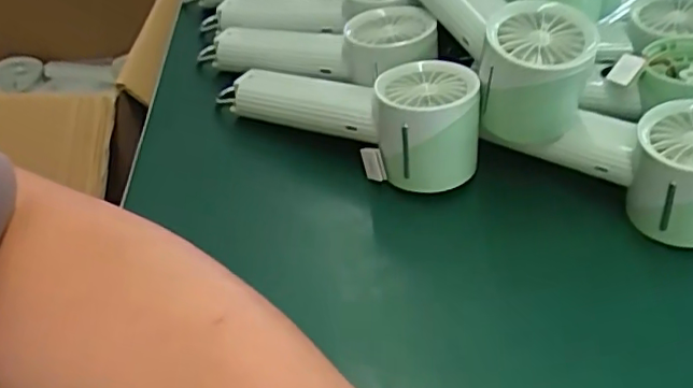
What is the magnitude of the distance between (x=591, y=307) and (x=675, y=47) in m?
0.188

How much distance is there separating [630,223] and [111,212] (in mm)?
297

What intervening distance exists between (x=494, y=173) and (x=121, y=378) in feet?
0.832

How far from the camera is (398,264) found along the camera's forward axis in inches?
13.91

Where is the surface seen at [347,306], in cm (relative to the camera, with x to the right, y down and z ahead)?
(0.0, 6.2, 35.1)

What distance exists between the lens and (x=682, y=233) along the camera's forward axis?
36.0 cm

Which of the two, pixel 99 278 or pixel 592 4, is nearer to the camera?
pixel 99 278

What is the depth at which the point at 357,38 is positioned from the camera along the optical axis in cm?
44.2

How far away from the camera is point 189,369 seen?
230 mm

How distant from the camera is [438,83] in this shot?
385 mm

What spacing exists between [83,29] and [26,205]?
91.4 cm

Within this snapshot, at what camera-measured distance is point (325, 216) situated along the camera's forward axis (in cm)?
41.6

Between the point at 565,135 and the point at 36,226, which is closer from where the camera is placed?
the point at 36,226

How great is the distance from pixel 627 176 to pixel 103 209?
287 millimetres

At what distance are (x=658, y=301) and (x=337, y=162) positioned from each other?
0.216 meters

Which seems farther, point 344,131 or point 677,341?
point 344,131

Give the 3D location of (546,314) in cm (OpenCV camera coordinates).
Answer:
(11.4, 6.9, 36.2)

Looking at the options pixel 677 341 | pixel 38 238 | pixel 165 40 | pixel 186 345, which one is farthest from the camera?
pixel 165 40

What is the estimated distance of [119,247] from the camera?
26.6cm

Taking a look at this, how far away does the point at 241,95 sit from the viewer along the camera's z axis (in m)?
0.461

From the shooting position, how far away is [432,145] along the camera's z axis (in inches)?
14.69

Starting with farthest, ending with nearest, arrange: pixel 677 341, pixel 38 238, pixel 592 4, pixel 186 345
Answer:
1. pixel 592 4
2. pixel 677 341
3. pixel 38 238
4. pixel 186 345

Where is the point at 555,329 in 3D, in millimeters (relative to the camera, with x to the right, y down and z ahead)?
(119, 77, 360)
